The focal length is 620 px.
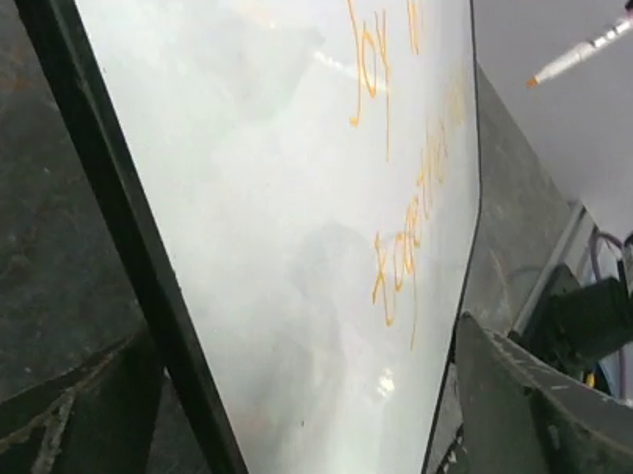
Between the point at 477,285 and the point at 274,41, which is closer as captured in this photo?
the point at 274,41

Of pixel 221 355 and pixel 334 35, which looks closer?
pixel 221 355

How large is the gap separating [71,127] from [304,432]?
0.101 metres

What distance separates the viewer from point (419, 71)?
0.940 ft

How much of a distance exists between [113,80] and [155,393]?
0.077 m

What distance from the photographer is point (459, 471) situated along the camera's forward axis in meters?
0.383

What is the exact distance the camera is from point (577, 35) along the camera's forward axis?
2.450 feet

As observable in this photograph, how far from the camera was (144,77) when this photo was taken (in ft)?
0.320

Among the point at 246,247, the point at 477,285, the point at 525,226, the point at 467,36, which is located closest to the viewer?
the point at 246,247

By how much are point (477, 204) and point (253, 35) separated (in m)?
0.394

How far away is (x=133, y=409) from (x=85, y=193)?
0.181 meters

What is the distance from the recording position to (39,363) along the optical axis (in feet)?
0.759

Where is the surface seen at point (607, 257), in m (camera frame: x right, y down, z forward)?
(0.373, 0.026, 0.785)

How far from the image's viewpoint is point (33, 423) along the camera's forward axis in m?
0.086

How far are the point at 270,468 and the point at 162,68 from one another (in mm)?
90

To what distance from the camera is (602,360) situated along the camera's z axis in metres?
0.609

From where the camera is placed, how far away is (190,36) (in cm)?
10.9

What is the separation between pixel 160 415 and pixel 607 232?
0.726 meters

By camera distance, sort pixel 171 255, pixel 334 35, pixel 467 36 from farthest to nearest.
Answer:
pixel 467 36 > pixel 334 35 > pixel 171 255

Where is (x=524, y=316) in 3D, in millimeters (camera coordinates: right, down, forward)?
(186, 72, 548)

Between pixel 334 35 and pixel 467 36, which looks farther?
pixel 467 36

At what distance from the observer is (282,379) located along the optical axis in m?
0.146

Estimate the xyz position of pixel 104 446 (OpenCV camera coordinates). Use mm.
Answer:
(-37, 37, 106)
